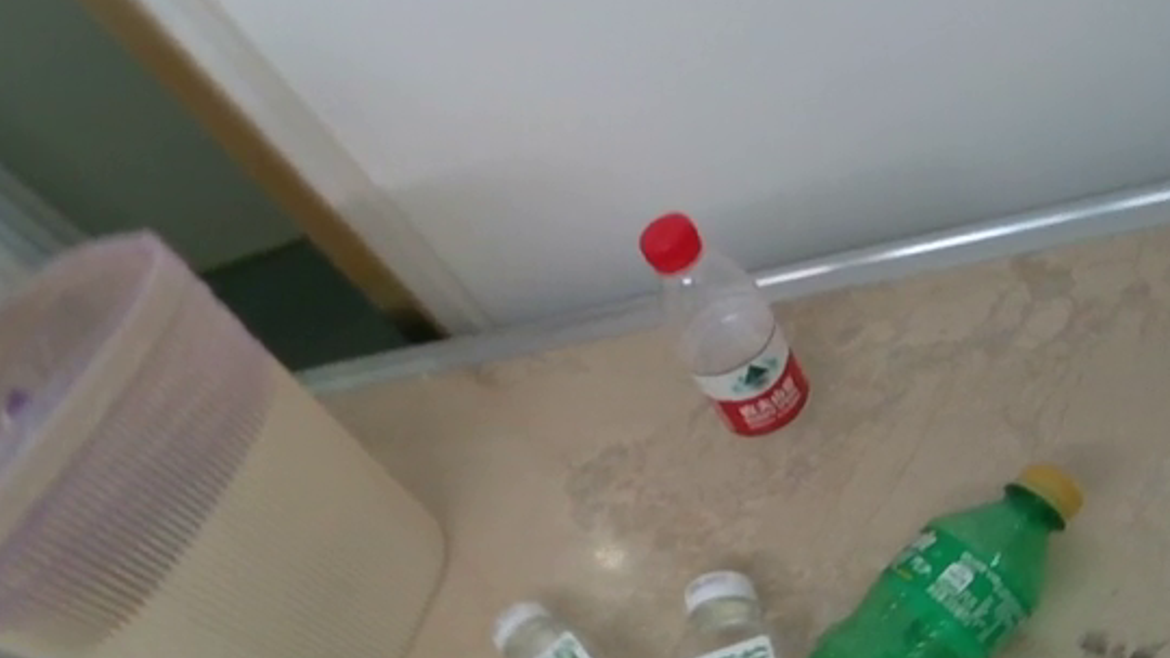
Disregarding distance from the camera, which is smaller: the red-capped bottle at pixel (733, 345) or the cap at pixel (670, 245)?
A) the cap
B) the red-capped bottle
-> A) the cap
Which way must the red-capped bottle at pixel (733, 345) move to reach the green bottle at pixel (963, 583), left or right?
A) right
B) left
-> A) right
To bring the green bottle at pixel (963, 583) to the cap at pixel (670, 245), should the robot move it toward the left or the right side of the image?
A) right
B) left
-> B) left
Say whether the red-capped bottle at pixel (733, 345) appears up or down from the green bottle at pixel (963, 583) in the image.
A) down
B) up
-> B) up
